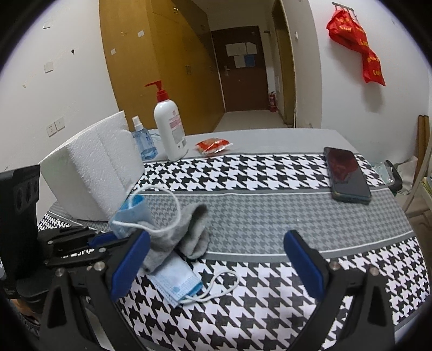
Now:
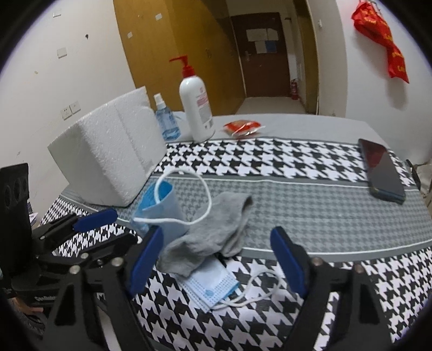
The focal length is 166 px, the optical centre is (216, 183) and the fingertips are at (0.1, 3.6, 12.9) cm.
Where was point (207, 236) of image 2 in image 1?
[167, 237]
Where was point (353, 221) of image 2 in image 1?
[312, 225]
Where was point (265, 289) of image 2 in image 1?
[226, 286]
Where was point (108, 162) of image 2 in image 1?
[93, 182]
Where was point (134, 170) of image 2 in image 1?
[115, 188]
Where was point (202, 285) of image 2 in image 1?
[170, 283]
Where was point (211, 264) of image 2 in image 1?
[177, 264]
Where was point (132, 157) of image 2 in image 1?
[113, 176]
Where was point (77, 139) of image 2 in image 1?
[66, 160]
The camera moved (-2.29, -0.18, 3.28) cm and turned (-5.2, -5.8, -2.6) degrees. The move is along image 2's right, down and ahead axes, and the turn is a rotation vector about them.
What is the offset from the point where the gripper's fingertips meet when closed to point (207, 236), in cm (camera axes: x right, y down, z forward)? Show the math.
Match in image 1: (167, 237)
Lens distortion: too large to triangulate
Estimated depth ≈ 13.6 cm
Right of the camera ≈ -0.8 cm
Down from the camera ≈ 4.5 cm
From the fingertips = (right, down, depth) − fingertips = (-0.8, 4.5, 13.6) − (0.1, 3.6, 12.9) = (-0.9, 0.9, 0.7) cm
Between the fingers? maybe
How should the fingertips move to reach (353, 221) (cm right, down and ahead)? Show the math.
Match in image 1: (312, 225)
Lens distortion: too large to triangulate
Estimated depth ≈ 14.5 cm
Right of the camera ≈ 16.5 cm
Down from the camera ≈ 4.6 cm
From the fingertips = (right, down, depth) − fingertips = (16.5, 4.6, 14.5) − (0.1, 3.6, 12.9) = (16.4, 1.0, 1.6) cm
Between the fingers? no
